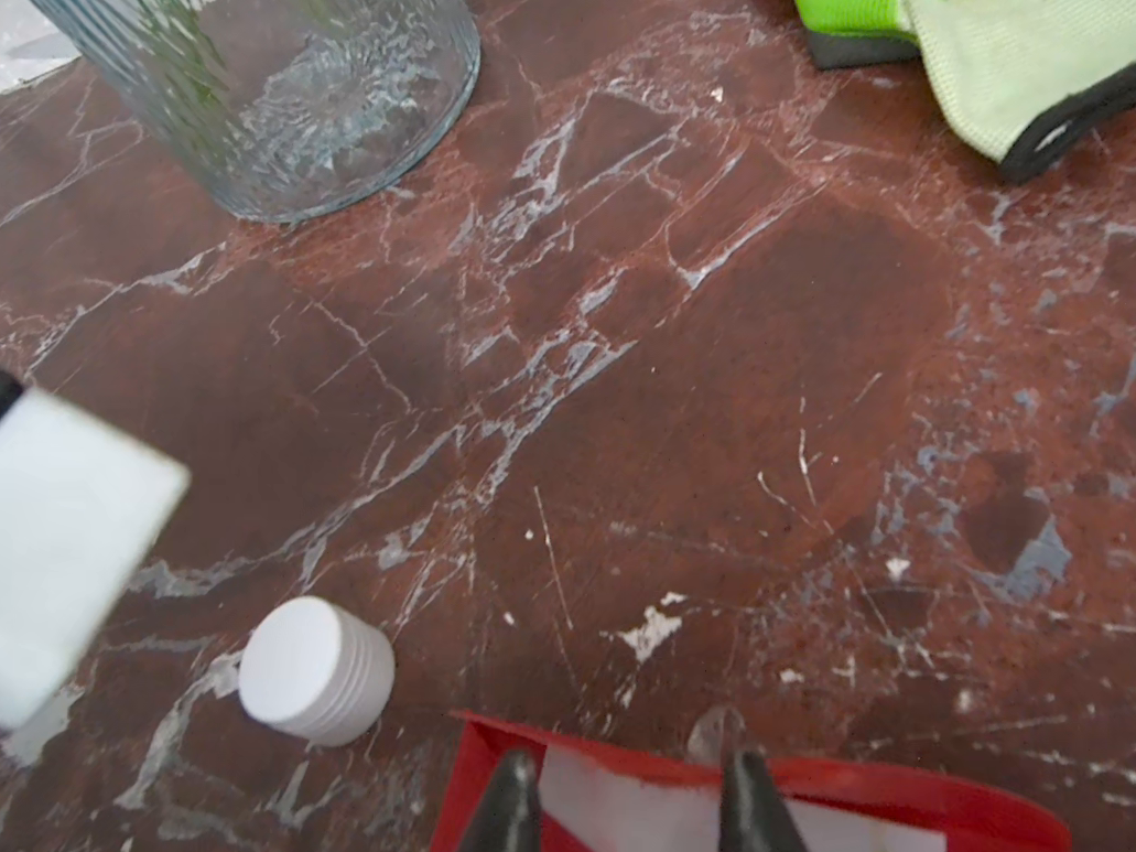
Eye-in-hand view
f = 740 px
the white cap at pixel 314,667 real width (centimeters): 3.1
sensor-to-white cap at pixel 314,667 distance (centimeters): 15.0
